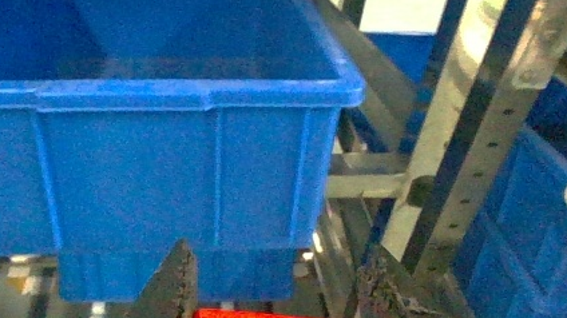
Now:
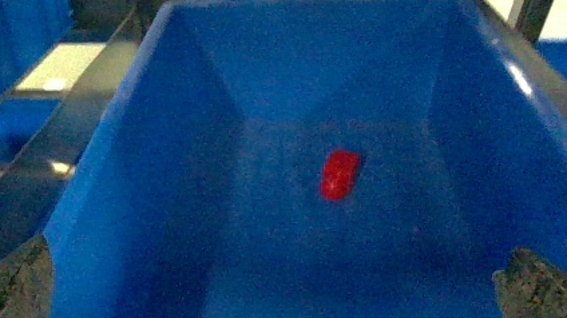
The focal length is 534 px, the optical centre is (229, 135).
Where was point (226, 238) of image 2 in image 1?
hidden
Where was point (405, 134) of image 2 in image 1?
[235, 65]
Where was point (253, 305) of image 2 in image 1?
hidden
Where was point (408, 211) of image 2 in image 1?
hidden
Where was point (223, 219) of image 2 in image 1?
hidden
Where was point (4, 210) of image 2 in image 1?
out of view
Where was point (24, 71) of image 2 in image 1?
out of view
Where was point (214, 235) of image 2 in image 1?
hidden
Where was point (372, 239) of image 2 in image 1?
hidden
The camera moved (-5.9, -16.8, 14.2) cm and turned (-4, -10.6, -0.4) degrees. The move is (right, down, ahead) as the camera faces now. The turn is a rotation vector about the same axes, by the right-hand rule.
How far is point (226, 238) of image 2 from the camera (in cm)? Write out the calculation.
Match in image 1: hidden, so can't triangulate
Depth ≈ 56.2 cm
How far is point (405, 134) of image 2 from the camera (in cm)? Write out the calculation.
Match in image 1: (235, 65)
Lens distortion: small
Without the rotation = (235, 65) rotated by (4, 10.6, 0.4) degrees = (337, 25)
Shift in y = 25 − 134 = -109 px
Pixels from centre = 25 − 135 = -110 px
Depth = (focal length × move down − pixels from centre × move ahead) / shift = (534 × (-16.8) − (-110) × 14.2) / (-109) = (-8971.2 − (-1562)) / (-109) = -7409.2 / (-109) = 68.0 cm
